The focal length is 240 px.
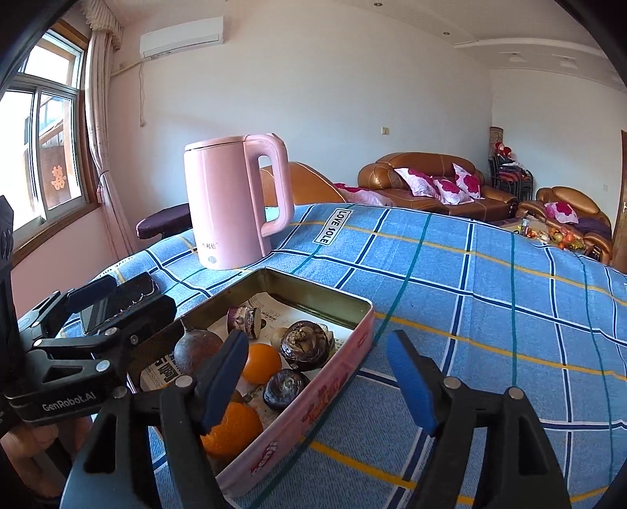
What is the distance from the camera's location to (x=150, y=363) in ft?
0.603

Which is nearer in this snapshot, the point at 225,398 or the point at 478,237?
the point at 225,398

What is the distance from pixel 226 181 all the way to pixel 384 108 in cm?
268.1

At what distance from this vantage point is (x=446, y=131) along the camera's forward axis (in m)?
2.584

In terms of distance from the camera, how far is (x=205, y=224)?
1.175 feet

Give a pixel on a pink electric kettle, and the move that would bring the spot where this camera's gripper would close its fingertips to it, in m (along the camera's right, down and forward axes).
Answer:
(231, 204), offset (-0.132, -0.138, 0.218)

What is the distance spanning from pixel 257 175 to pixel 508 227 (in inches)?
75.65

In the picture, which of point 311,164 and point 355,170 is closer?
point 311,164

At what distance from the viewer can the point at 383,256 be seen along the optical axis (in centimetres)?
34.9

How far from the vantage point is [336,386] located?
0.570 feet

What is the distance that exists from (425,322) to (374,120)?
2.673 meters

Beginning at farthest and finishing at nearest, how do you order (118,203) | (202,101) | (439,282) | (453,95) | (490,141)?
(490,141)
(453,95)
(202,101)
(118,203)
(439,282)

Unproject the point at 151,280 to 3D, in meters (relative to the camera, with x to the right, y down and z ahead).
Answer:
(-0.280, 0.019, 0.340)

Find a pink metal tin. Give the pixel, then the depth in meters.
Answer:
(313,407), 0.149 meters

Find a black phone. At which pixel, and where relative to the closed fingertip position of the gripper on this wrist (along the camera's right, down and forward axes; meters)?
[117, 301], offset (-0.321, 0.015, 0.157)

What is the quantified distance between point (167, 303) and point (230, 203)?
0.845 ft

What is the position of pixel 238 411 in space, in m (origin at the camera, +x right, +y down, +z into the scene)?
(-0.050, 0.091, 0.129)

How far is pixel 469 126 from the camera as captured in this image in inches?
104.64

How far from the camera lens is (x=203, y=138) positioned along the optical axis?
174.8 cm

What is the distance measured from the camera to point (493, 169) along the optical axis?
2760 mm
